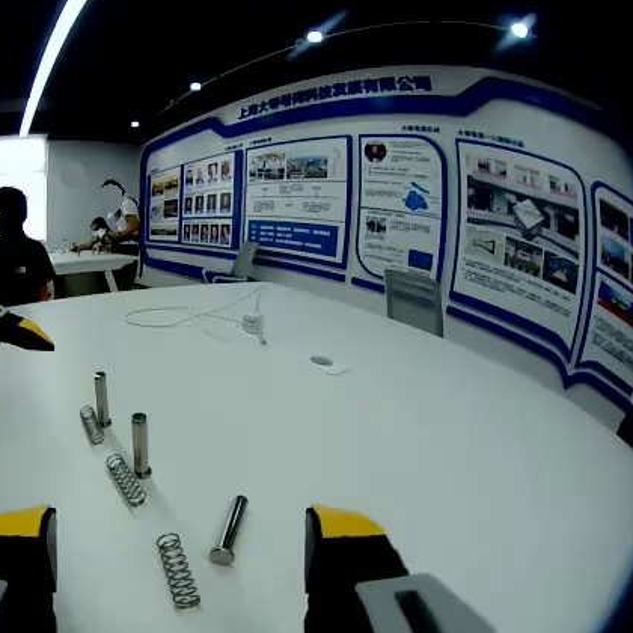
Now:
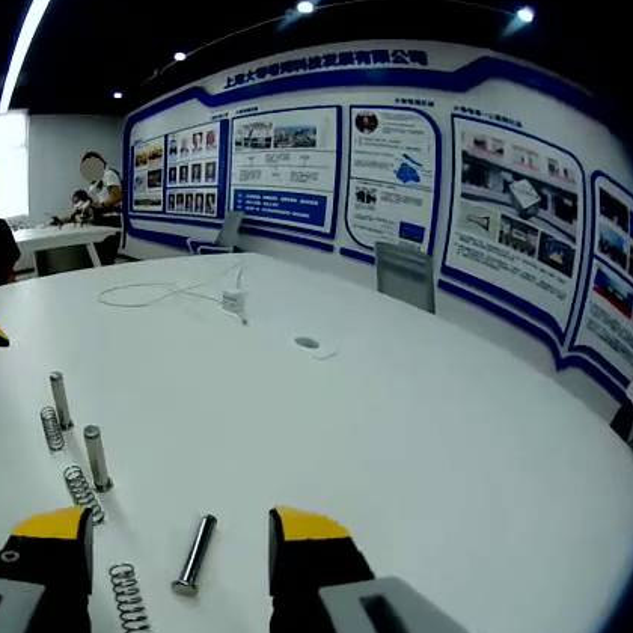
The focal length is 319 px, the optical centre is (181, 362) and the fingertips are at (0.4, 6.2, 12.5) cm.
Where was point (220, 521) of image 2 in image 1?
[249, 502]
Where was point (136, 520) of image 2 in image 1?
[173, 501]
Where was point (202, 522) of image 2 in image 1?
[235, 501]
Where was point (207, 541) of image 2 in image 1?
[240, 518]
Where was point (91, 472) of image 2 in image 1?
[132, 460]
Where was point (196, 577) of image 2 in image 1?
[232, 547]
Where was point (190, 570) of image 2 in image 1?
[225, 541]
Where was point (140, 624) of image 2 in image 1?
[187, 589]
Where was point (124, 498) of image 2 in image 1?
[160, 483]
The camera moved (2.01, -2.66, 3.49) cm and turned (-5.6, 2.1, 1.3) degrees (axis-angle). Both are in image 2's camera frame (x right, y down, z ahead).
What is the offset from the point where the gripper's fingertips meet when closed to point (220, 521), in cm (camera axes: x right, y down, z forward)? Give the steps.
Same point in image 1: (249, 502)
Lens distortion: large, but it has little effect on this depth
Without the rotation = (249, 502) rotated by (5.6, -2.1, -1.3) degrees = (237, 464)
Disparity in y = 464 − 521 = -57 px
Pixels from centre = 464 − 362 = 102 px
Depth = (focal length × move down − pixels from centre × move ahead) / disparity = (319 × (-2.66) − 102 × 3.49) / (-57) = (-848.54 − 355.98) / (-57) = -1204.52 / (-57) = 21.1 cm
Right of the camera ≈ 2.8 cm
Down from the camera ≈ 11.6 cm
From the fingertips = (right, down, depth) − fingertips = (2.8, 11.6, 21.1) − (0.4, 6.2, 12.5) = (2.4, 5.4, 8.6) cm
Would closing now pinch that exact spot? no
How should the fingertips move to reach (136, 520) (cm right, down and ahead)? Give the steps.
Same point in image 1: (173, 501)
Lens distortion: too large to triangulate
Estimated depth ≈ 20.3 cm
Right of the camera ≈ -3.2 cm
Down from the camera ≈ 11.1 cm
From the fingertips = (right, down, depth) − fingertips = (-3.2, 11.1, 20.3) − (0.4, 6.2, 12.5) = (-3.6, 4.9, 7.8) cm
Would closing now pinch that exact spot? no
